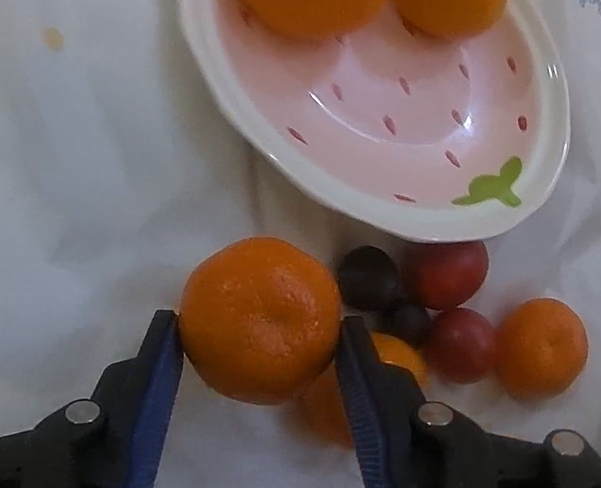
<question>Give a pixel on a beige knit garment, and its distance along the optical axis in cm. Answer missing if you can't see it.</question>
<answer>missing</answer>
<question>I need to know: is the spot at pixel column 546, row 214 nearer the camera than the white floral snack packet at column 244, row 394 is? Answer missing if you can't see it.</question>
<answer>missing</answer>
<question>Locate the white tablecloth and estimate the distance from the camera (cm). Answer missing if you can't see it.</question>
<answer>column 17, row 44, 12.5 centimeters</answer>
